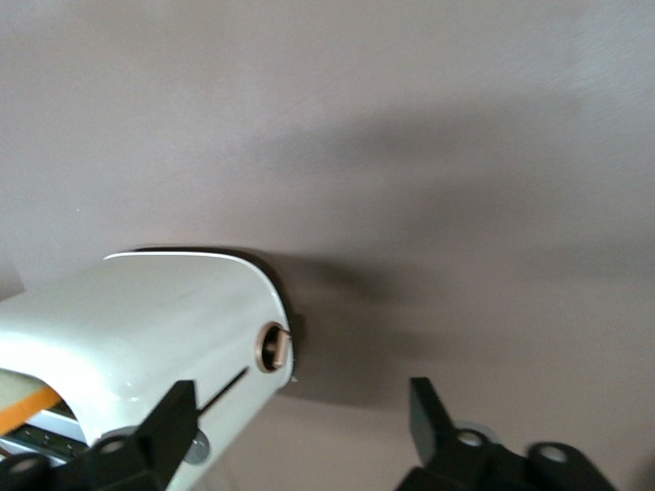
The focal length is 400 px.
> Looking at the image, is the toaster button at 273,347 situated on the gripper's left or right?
left
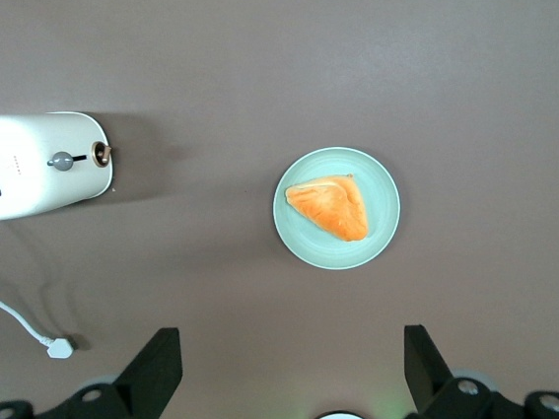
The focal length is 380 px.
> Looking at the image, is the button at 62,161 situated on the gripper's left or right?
left
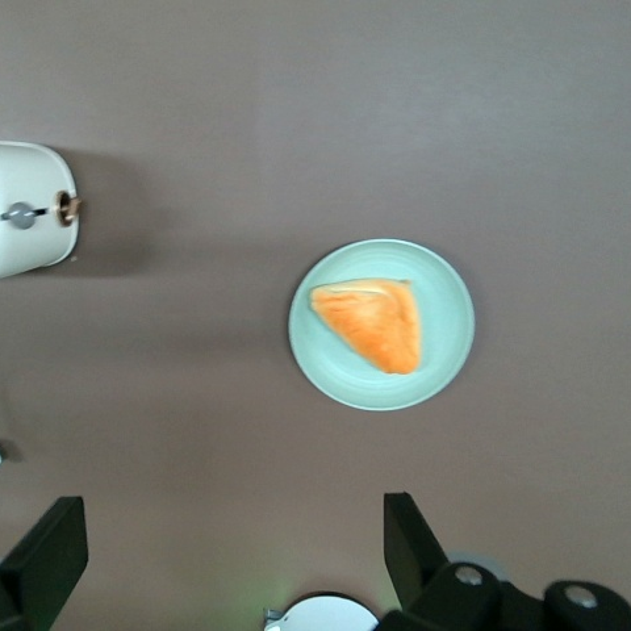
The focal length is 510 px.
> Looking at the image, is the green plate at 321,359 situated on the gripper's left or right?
right
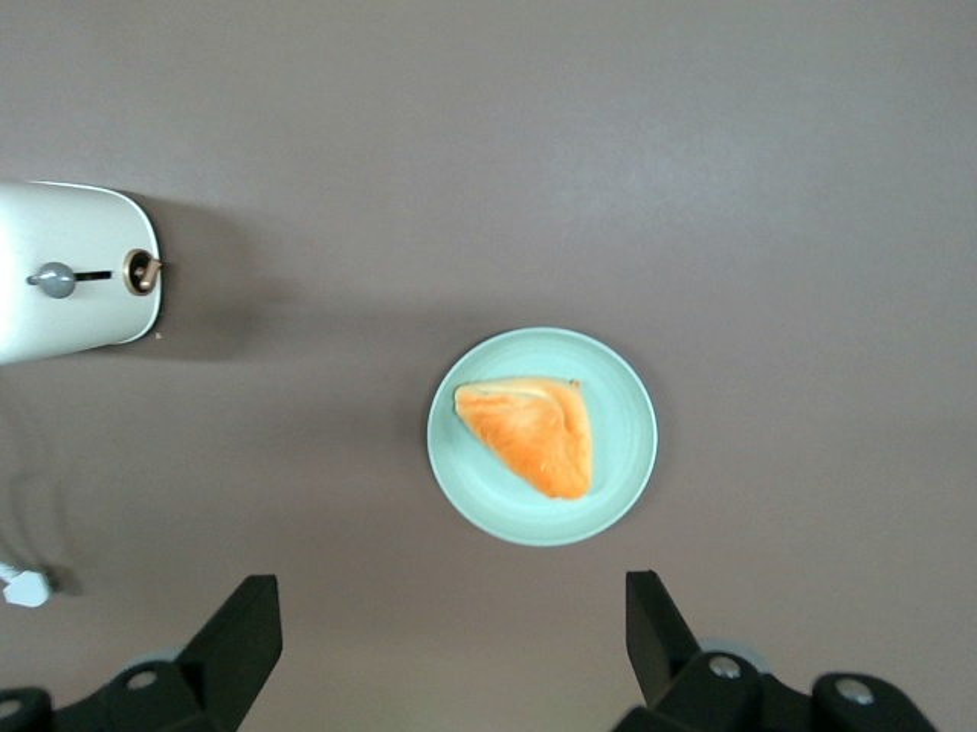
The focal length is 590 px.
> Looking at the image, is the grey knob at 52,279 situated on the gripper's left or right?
left
